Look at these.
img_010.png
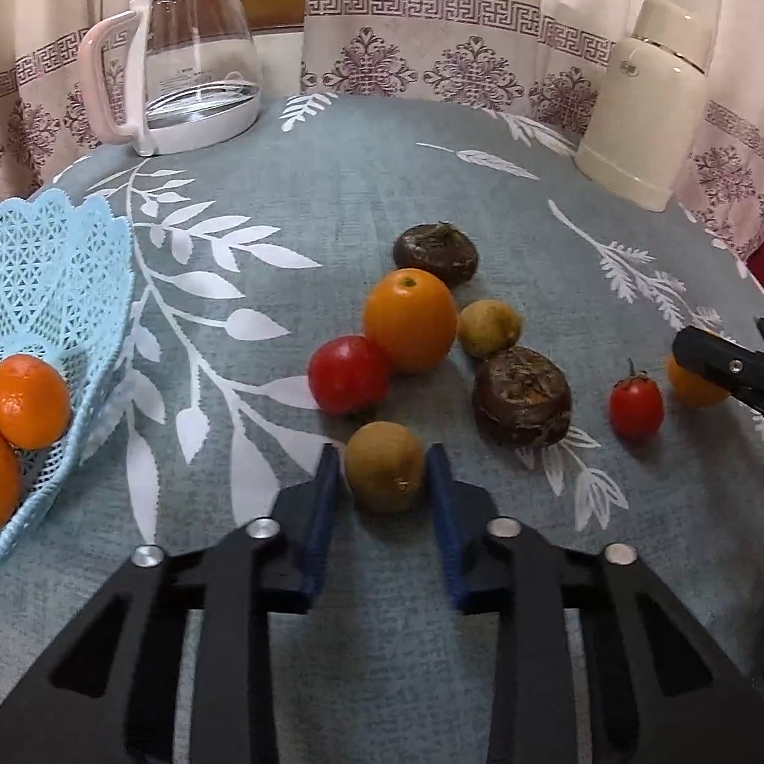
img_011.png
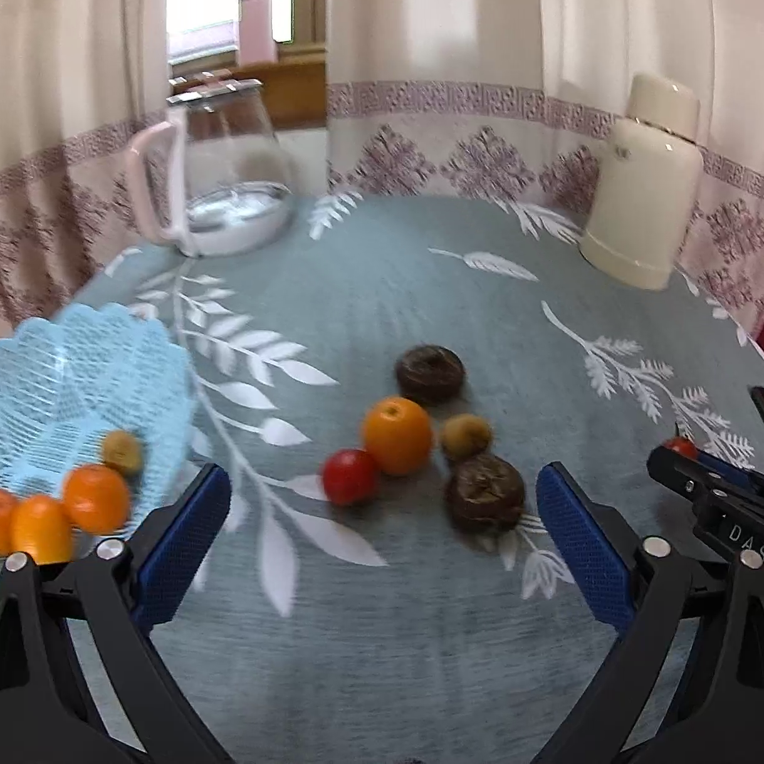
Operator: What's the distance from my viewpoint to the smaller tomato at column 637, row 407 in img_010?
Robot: 5.1 in
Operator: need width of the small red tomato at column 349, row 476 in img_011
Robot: 1.1 in
